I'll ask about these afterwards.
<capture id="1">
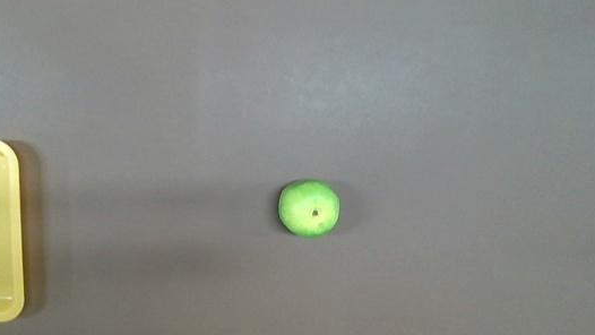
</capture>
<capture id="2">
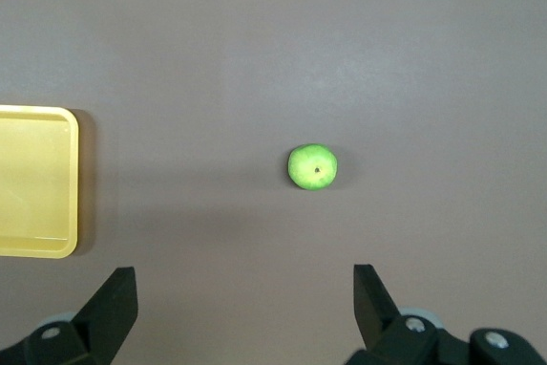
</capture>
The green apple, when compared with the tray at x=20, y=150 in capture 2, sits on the right.
